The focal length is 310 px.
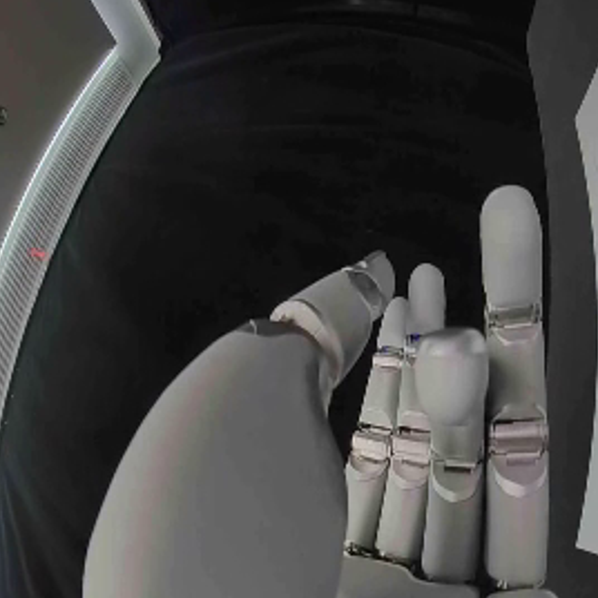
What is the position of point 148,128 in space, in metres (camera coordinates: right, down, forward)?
(-0.671, -0.640, 1.234)

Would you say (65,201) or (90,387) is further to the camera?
(65,201)

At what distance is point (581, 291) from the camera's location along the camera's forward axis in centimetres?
26.3

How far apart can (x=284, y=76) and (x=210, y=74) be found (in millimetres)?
439

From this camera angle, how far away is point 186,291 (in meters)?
0.754

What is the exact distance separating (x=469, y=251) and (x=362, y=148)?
34.5cm

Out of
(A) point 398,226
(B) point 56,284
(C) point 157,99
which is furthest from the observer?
(C) point 157,99

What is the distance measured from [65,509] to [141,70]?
1.893 metres

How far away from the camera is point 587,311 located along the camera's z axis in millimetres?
241

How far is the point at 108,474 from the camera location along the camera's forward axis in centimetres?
63.3

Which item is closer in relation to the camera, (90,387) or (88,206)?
(90,387)

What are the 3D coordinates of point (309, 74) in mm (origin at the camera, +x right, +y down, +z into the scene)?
(26, -620, 962)

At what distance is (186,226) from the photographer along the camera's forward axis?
85.1 centimetres

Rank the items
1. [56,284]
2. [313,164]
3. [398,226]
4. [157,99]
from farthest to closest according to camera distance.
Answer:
1. [157,99]
2. [56,284]
3. [313,164]
4. [398,226]

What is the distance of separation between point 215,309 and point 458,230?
21.78 inches

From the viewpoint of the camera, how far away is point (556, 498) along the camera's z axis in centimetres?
20.5

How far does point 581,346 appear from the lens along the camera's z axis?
0.240 meters

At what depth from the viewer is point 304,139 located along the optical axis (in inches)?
32.66

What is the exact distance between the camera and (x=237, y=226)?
0.778 meters

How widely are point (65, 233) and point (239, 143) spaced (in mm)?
927

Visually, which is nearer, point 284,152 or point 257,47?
point 284,152

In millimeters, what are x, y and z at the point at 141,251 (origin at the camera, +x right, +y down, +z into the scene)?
(-488, -136, 887)

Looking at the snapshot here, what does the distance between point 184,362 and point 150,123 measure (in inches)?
40.85
